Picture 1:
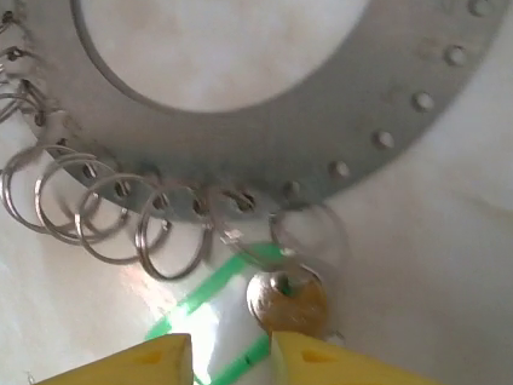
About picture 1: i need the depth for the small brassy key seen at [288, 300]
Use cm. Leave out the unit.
11
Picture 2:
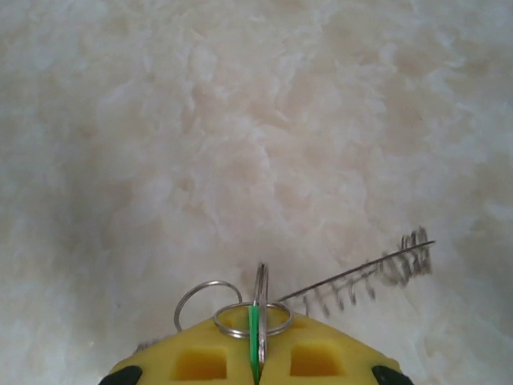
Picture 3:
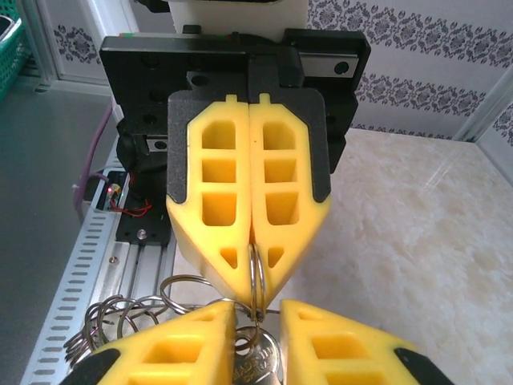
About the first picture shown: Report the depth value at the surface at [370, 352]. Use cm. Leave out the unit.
11
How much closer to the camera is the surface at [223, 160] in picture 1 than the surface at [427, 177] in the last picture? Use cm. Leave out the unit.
54
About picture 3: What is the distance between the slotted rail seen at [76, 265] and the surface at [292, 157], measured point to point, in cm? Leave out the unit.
39
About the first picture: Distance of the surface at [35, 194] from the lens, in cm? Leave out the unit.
13
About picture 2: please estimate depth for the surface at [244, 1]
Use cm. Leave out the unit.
38
